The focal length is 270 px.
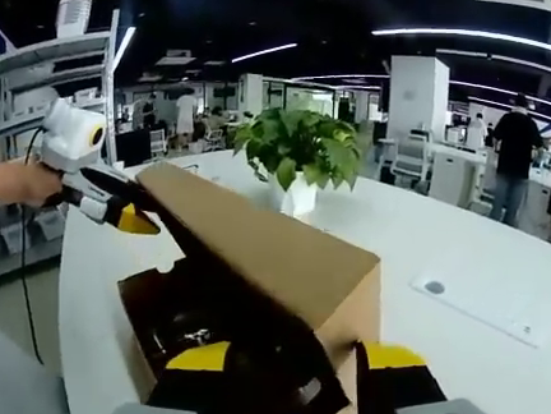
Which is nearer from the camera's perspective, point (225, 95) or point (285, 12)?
point (285, 12)

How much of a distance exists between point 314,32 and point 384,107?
2298 mm

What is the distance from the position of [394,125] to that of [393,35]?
1.946 meters

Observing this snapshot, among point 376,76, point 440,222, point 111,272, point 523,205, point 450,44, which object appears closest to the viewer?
point 111,272

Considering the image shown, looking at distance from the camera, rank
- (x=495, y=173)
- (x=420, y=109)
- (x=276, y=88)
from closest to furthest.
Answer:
1. (x=495, y=173)
2. (x=420, y=109)
3. (x=276, y=88)

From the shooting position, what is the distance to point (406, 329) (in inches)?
13.31

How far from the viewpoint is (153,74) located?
5670mm

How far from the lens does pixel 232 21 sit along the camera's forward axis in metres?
3.854

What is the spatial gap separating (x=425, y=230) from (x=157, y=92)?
270.96 inches

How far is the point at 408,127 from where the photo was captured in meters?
4.823

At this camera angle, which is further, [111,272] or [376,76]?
[376,76]

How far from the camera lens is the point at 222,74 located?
20.550 ft

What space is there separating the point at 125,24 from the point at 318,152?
474.0cm

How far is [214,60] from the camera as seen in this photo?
593.1cm

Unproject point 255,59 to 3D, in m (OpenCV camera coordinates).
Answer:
(-0.544, -3.709, 6.035)

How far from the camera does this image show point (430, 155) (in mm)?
2785

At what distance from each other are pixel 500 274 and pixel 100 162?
791mm

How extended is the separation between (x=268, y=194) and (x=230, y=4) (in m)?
3.890

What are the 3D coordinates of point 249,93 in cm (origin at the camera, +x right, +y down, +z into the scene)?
(-65.9, -274.3, 611.3)

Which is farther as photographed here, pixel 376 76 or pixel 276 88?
pixel 276 88

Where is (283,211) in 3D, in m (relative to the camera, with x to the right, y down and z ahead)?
(0.023, 0.012, 0.765)

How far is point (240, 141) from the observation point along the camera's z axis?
70.5 centimetres

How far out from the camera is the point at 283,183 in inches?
24.50
